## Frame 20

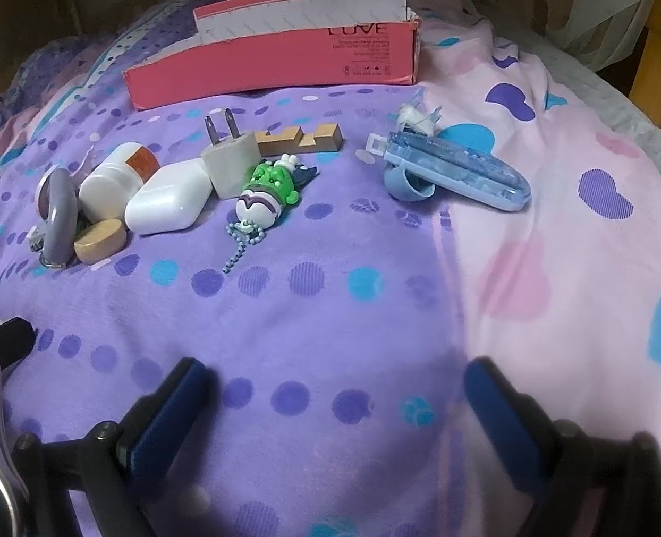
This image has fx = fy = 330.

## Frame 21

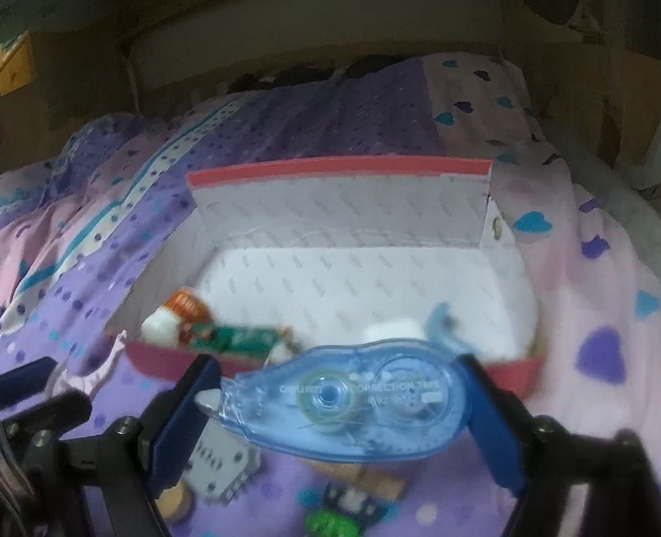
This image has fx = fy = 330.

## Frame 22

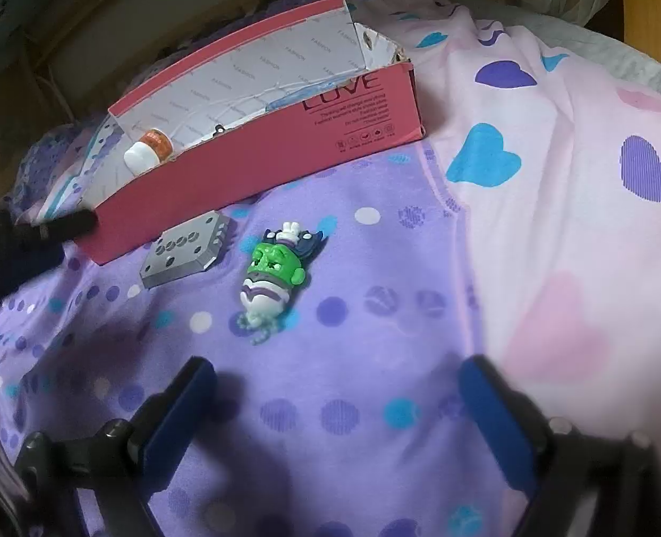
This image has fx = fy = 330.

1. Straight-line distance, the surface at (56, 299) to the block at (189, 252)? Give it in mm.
163 millimeters
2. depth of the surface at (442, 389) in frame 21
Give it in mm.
92 millimeters
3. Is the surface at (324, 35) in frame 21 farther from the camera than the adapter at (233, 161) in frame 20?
yes
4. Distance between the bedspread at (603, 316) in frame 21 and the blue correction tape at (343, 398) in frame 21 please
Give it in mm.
206 millimeters
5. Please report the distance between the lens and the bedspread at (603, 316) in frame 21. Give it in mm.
171 millimeters
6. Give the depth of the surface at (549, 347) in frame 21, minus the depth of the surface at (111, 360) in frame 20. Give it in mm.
59 millimeters
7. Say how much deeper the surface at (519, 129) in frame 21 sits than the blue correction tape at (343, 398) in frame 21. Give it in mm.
450 millimeters
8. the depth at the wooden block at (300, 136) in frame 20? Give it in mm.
182 millimeters
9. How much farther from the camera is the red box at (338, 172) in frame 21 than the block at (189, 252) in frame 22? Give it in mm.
94 millimeters
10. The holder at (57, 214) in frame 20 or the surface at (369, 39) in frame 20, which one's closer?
the holder at (57, 214) in frame 20
